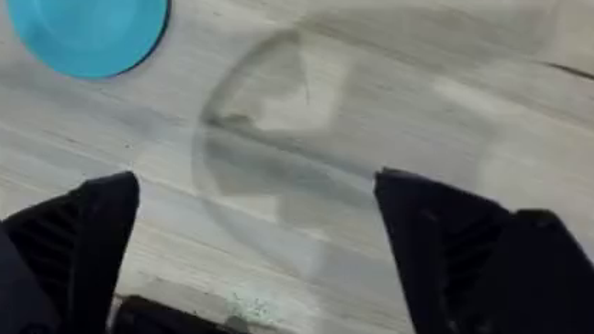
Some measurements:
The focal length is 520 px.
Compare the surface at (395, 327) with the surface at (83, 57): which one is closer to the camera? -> The nearer one is the surface at (83, 57).
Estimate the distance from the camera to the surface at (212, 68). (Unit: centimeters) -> The surface at (212, 68) sits about 37.1 centimetres away.
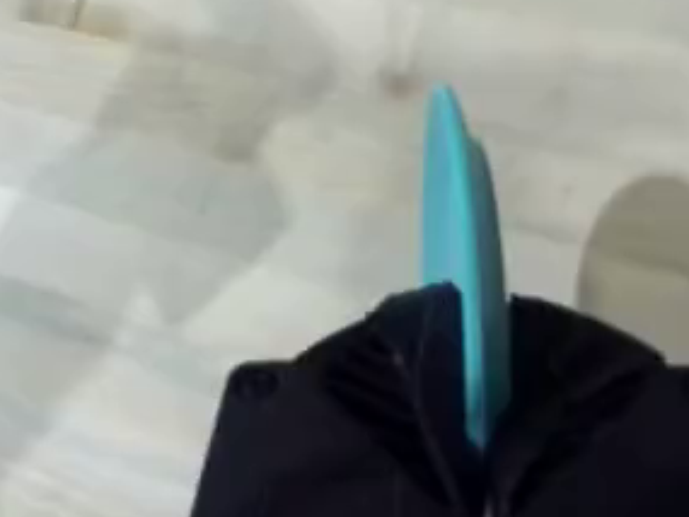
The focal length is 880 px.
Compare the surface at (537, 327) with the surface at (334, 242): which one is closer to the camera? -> The nearer one is the surface at (537, 327).
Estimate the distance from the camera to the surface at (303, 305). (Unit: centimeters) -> The surface at (303, 305) sits about 42.5 centimetres away.
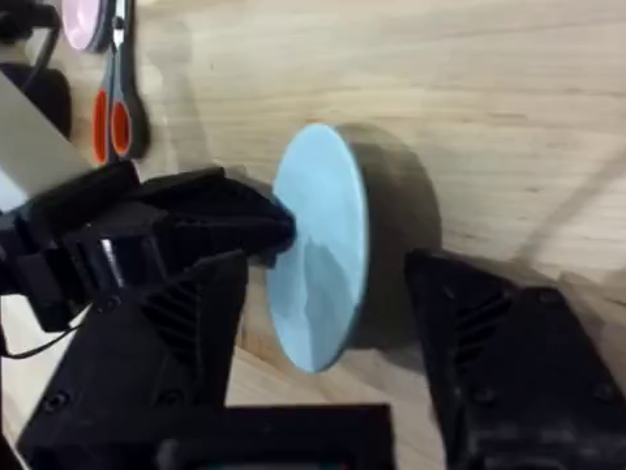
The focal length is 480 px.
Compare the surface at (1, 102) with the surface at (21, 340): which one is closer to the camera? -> The nearer one is the surface at (1, 102).
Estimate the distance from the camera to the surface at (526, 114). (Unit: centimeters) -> The surface at (526, 114) sits about 17.6 centimetres away.
